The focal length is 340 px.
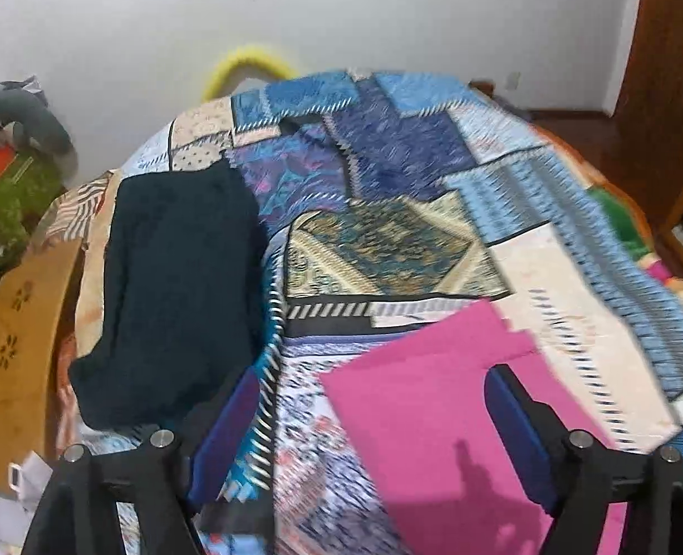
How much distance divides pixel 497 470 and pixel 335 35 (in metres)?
1.451

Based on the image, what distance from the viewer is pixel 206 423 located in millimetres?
77

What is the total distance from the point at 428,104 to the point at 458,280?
35.6 centimetres

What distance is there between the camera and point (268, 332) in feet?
0.931

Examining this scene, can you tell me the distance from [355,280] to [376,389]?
0.116m

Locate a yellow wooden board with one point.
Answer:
(17, 359)

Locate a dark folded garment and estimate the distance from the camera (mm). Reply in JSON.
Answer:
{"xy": [175, 287], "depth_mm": 327}

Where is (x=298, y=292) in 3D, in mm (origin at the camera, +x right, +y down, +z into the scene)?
(-41, 14, 325)

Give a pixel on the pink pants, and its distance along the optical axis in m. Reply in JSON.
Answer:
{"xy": [442, 421], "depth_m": 0.219}

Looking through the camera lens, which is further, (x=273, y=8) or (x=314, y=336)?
(x=273, y=8)

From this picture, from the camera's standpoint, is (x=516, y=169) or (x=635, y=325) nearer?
(x=635, y=325)

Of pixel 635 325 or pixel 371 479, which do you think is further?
pixel 635 325

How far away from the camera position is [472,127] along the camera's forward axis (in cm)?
49.4

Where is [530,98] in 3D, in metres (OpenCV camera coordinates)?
(1.020, -1.003, 1.495)

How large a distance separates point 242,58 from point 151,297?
1.190m

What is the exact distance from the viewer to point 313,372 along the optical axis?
280 millimetres

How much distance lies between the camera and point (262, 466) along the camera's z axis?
21.6cm

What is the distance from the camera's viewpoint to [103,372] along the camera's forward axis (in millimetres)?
294

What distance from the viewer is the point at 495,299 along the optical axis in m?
0.343

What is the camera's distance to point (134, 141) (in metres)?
1.227
